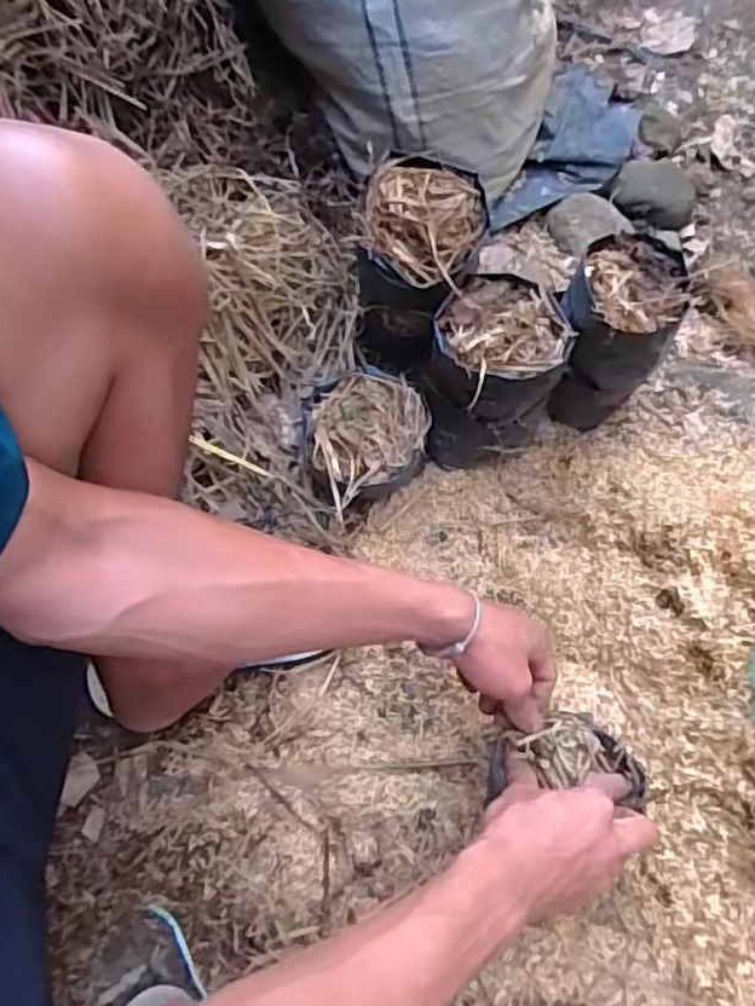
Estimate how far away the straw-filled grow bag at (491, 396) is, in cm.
67.6
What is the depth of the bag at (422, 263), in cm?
70.5
